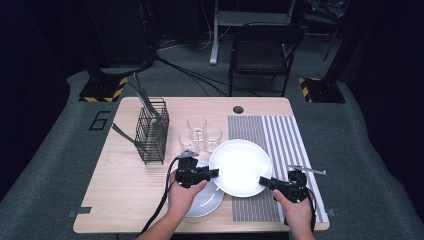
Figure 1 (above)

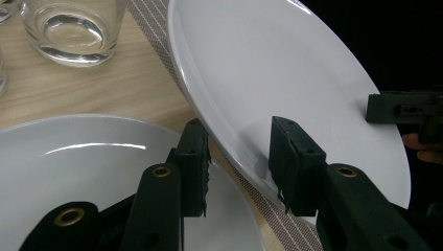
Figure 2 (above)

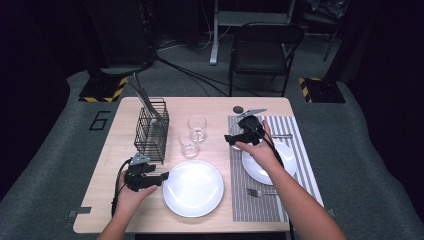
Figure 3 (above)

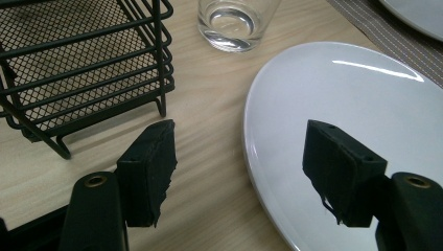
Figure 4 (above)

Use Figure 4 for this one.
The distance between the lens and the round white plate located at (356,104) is 19.4 centimetres.
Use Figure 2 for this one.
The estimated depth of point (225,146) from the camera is 8.9 centimetres.
